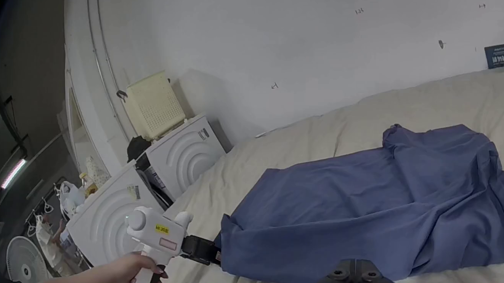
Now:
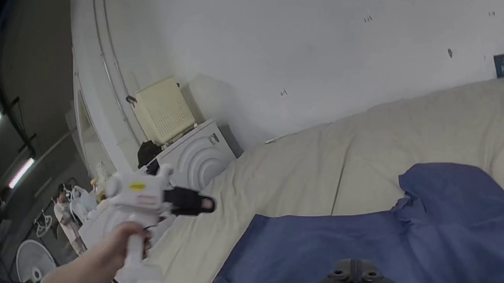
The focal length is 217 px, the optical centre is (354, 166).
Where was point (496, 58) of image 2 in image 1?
[487, 49]
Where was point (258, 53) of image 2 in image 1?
[249, 46]
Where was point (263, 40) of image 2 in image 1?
[254, 34]
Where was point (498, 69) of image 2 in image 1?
[489, 60]
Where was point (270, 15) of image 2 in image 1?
[262, 8]
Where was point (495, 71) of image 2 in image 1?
[486, 62]
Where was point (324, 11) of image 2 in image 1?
[316, 4]
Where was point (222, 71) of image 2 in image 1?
[212, 65]
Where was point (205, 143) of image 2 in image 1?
[195, 138]
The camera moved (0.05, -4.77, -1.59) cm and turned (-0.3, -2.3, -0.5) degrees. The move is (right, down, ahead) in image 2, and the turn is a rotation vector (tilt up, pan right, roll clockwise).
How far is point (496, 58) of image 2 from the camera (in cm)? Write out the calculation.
Same point in image 1: (487, 49)
Lens distortion: too large to triangulate
Depth ≈ 84.6 cm
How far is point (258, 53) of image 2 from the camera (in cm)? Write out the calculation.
Same point in image 1: (249, 46)
Lens distortion: too large to triangulate
Depth ≈ 114.2 cm
